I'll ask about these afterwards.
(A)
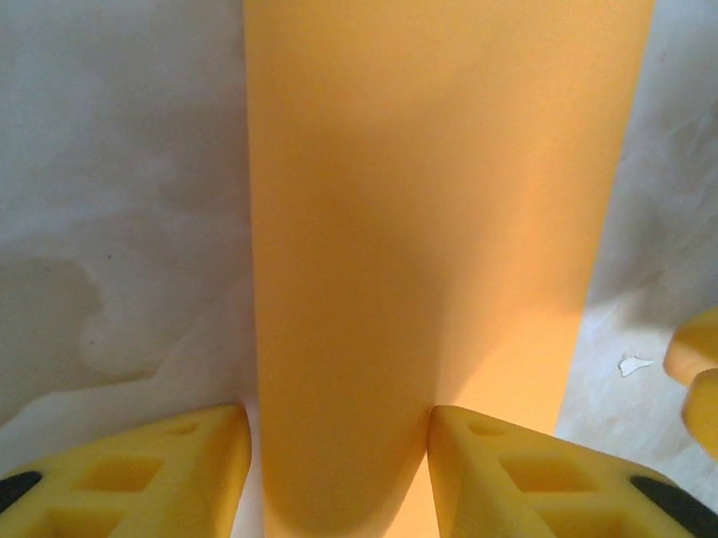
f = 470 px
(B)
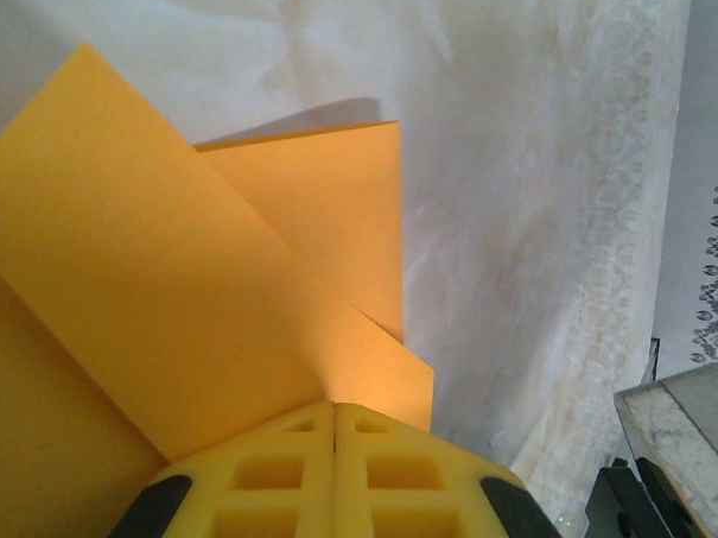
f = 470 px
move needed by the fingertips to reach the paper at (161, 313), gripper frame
Left by 24 mm, up by 36 mm and back by 14 mm
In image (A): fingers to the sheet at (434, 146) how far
58 mm
